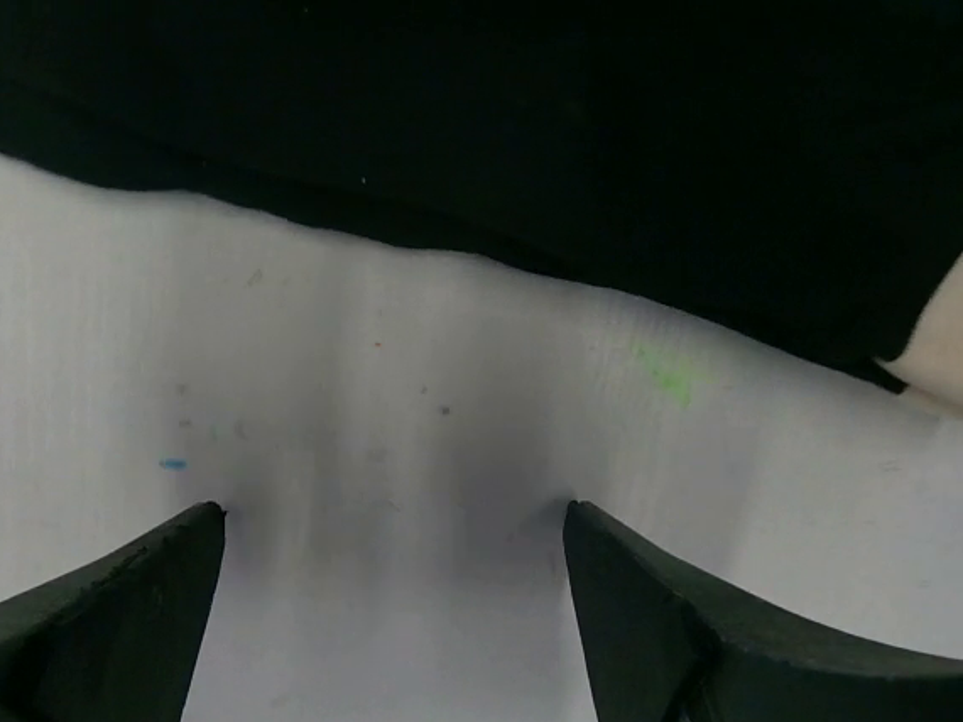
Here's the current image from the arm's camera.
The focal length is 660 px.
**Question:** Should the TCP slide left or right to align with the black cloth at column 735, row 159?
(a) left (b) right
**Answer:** b

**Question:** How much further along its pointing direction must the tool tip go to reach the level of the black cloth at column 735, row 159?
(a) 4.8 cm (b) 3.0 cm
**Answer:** b

